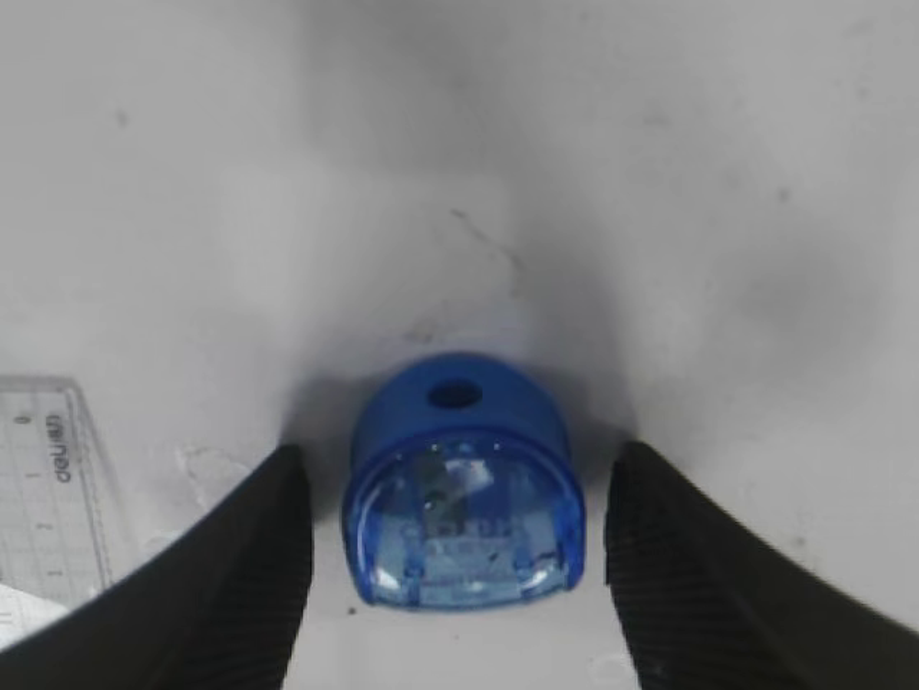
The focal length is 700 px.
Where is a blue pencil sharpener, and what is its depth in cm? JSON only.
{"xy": [464, 509], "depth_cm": 10.0}
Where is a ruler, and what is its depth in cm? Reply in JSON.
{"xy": [55, 488], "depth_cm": 11.8}
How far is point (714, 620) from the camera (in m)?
0.076
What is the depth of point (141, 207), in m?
0.096
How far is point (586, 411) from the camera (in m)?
0.116
